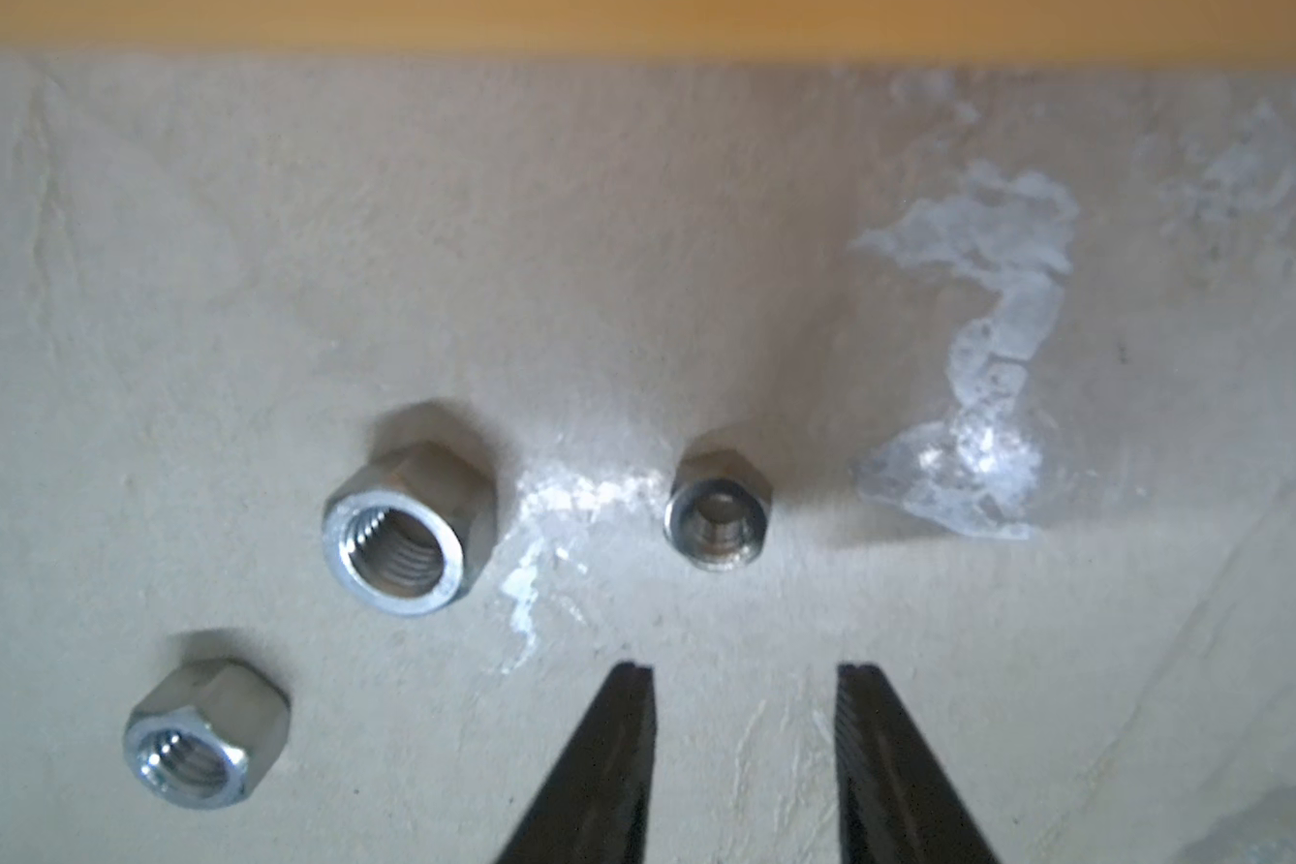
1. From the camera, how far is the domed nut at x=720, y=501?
About 11.3 centimeters
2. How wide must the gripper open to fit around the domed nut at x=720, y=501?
About 1.7 centimeters
